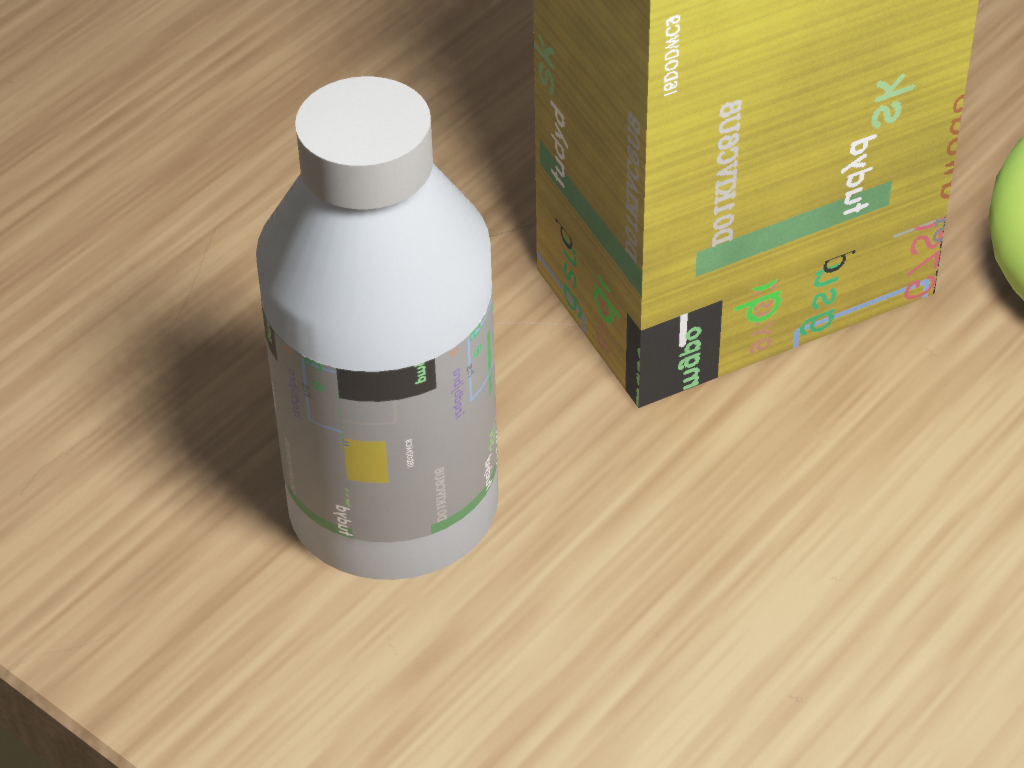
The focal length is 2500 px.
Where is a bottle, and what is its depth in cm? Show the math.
Pixel: (380, 339)
Opposite edges: (266, 341), (492, 314)
Span in pixels = sqrt((492 - 266)**2 + (341 - 314)**2) = 228 px
Actual span ~ 5.3 cm
Distance = focal length * actual span / span in pixels = 2500 * 5.3 / 228 = 58.1 cm
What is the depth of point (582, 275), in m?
0.671
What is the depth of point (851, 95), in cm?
62.2
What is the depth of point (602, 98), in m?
0.614
